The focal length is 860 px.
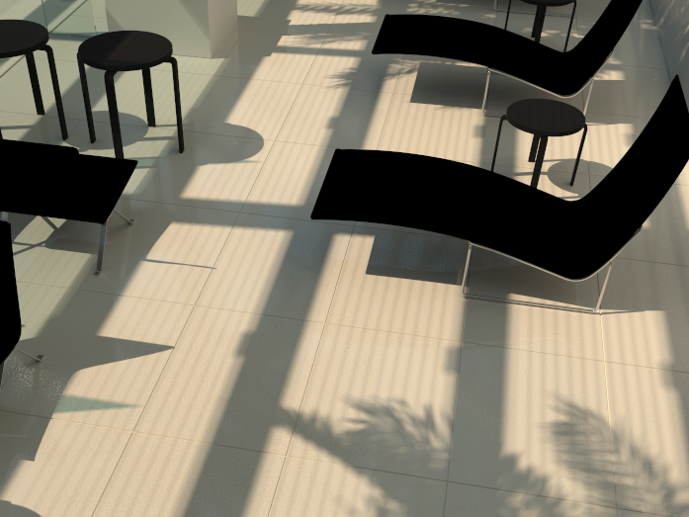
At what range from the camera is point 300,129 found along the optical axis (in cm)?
738

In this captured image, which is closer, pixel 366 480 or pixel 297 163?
pixel 366 480

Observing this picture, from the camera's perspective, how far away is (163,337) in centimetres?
504

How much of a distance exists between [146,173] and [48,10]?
3.04m

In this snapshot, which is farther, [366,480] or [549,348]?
[549,348]

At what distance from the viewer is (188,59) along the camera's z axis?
8509 millimetres

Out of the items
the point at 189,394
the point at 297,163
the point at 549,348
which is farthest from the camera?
the point at 297,163

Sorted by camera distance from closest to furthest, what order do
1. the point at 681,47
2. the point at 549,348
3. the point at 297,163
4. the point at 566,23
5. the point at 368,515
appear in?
the point at 368,515
the point at 549,348
the point at 297,163
the point at 681,47
the point at 566,23

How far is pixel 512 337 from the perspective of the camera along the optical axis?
17.1 ft

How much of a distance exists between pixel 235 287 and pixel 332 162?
1.11m

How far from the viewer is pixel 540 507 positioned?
409 cm

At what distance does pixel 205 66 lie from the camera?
839 cm

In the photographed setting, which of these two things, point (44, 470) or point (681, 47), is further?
point (681, 47)

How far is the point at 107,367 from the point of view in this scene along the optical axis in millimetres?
4795

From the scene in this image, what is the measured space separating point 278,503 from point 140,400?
105 centimetres

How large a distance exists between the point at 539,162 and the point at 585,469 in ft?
8.88

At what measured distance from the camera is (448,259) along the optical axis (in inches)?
231

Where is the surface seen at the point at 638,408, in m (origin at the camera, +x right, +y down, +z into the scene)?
(1.60, 0.82, 4.73)

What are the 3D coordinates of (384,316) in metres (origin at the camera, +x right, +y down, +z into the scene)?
(0.24, 0.36, 5.31)

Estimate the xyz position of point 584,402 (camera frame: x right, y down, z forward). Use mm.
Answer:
(1319, 791, 4749)

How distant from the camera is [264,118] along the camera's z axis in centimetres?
754

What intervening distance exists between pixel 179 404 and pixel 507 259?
98.6 inches

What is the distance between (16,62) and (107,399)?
4839 mm
